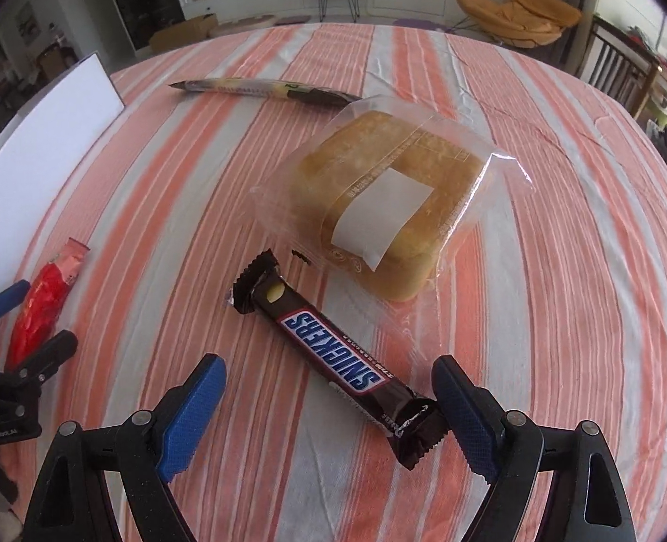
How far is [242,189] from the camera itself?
0.558 ft

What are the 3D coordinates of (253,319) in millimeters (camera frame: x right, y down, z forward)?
(-38, 23, 132)

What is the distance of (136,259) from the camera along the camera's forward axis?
15.3 centimetres

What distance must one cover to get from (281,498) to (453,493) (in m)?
0.075

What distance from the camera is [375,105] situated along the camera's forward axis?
127mm

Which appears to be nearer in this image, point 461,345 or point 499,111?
point 461,345

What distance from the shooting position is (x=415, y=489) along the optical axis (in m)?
0.093

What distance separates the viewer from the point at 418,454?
0.090 metres

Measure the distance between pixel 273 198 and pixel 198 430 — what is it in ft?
0.327

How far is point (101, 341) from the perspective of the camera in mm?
129

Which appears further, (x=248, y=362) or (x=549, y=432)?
(x=248, y=362)

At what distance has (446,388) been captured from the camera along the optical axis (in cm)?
9.5

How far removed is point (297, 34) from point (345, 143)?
350mm

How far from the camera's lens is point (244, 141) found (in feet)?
0.632

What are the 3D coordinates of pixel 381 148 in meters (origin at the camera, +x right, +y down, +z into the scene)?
(0.020, -0.050, 0.110)

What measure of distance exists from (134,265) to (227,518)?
0.502 feet

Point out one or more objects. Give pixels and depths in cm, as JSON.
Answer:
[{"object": "bagged bread", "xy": [388, 203], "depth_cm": 9.7}]

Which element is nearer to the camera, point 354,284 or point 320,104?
point 354,284
